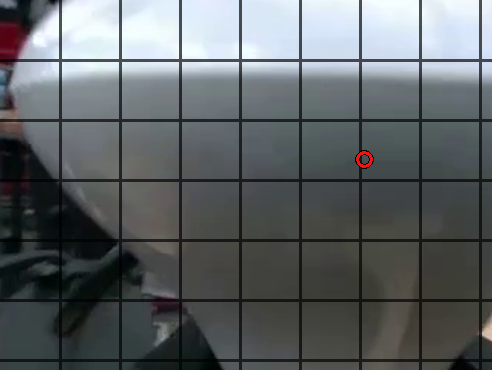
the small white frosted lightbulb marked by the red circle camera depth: 0.051 meters
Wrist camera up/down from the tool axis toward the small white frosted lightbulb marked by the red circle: up
